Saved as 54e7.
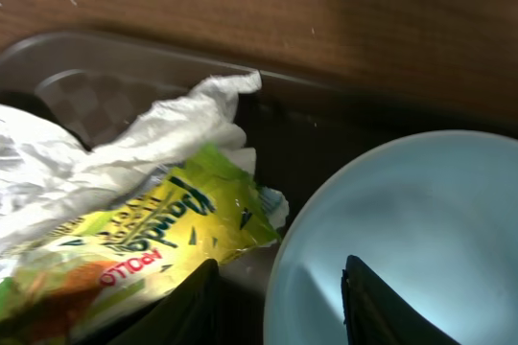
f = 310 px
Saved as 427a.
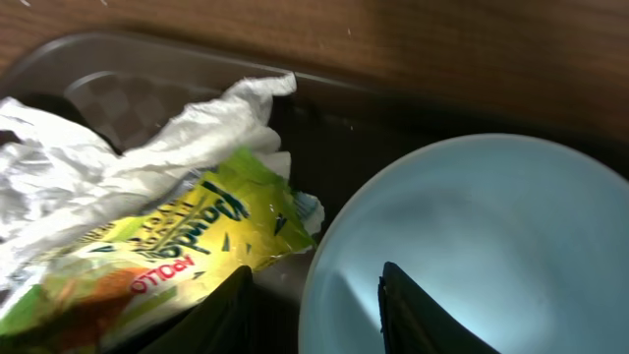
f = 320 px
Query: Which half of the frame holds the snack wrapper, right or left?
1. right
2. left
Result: 2
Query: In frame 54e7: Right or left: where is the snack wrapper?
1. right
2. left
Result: 2
